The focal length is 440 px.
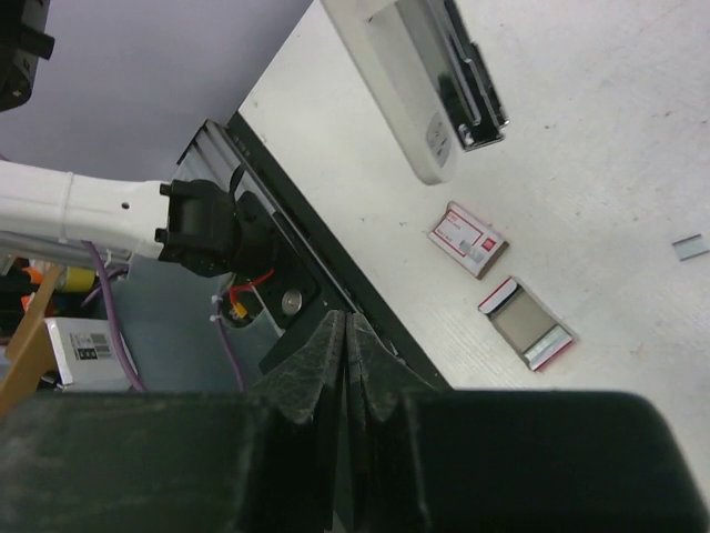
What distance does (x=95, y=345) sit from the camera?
64.6 cm

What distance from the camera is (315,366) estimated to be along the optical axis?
9.3 centimetres

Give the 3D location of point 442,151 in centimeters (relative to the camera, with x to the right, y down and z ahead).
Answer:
(3.1, -3.9, 15.0)

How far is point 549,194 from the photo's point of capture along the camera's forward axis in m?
0.359

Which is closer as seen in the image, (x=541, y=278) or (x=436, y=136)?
(x=436, y=136)

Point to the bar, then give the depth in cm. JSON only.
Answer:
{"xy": [413, 90], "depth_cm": 13.7}

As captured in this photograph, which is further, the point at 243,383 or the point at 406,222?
the point at 243,383

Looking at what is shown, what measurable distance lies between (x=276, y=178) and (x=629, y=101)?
39.4cm

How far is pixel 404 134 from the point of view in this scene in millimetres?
142

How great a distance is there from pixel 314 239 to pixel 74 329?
0.412m

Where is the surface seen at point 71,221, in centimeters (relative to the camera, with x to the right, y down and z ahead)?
(-24.3, -3.8, 37.4)

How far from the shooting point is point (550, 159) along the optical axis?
1.196ft

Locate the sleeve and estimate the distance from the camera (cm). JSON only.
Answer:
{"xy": [531, 324], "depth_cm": 34.2}

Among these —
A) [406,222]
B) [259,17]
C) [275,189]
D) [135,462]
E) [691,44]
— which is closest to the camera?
[135,462]

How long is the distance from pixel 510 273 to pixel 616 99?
0.161m

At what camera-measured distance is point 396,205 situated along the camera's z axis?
44.8 cm

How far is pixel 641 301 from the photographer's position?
12.01 inches

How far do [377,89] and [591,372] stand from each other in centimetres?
27.8

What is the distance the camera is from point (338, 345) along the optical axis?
0.353 feet

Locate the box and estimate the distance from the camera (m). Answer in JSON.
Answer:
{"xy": [466, 238], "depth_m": 0.382}
